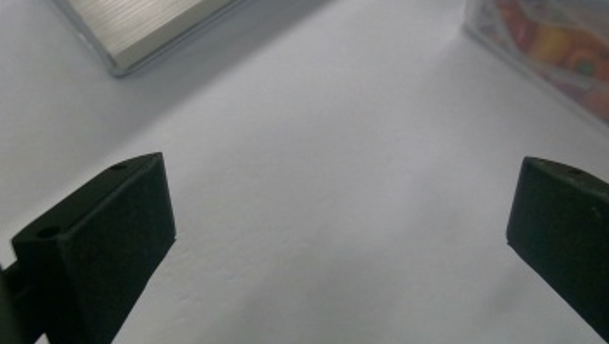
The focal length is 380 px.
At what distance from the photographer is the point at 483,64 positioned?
0.175 m

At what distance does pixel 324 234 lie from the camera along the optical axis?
0.143 metres

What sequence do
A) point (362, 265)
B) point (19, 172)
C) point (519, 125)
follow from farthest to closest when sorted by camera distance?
point (19, 172), point (519, 125), point (362, 265)

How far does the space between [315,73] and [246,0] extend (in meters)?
0.073

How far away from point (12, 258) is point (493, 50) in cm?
23.4

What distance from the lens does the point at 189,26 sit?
20.7cm

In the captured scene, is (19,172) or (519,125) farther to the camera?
(19,172)

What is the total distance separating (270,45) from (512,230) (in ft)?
0.497

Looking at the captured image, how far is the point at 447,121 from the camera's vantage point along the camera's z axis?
162 millimetres

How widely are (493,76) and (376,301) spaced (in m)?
0.117

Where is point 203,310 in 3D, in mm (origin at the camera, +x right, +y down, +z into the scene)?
(-36, 50, 134)

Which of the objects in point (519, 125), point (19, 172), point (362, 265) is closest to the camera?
point (362, 265)

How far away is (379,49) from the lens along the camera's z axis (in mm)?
189

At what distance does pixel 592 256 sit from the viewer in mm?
70

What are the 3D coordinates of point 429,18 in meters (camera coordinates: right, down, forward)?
(0.066, -0.081, 0.196)

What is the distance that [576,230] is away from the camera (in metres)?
0.074

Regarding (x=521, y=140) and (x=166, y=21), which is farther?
(x=166, y=21)

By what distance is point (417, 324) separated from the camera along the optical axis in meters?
0.123

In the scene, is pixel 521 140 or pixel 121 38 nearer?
pixel 521 140

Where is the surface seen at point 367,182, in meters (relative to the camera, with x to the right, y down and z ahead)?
(0.026, 0.004, 0.152)

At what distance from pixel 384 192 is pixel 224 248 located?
6.7 cm

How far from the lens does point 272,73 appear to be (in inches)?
7.48

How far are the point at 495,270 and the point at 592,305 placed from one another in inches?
2.36
